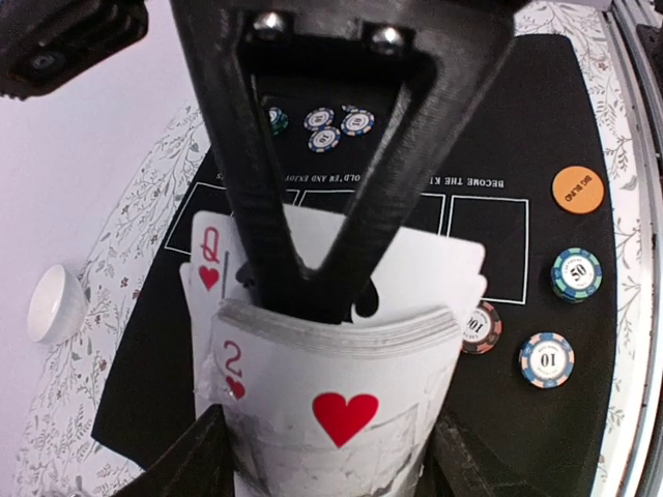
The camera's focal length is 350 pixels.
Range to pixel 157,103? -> 56 cm
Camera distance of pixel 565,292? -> 22 cm
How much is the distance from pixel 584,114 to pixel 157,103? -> 65 cm
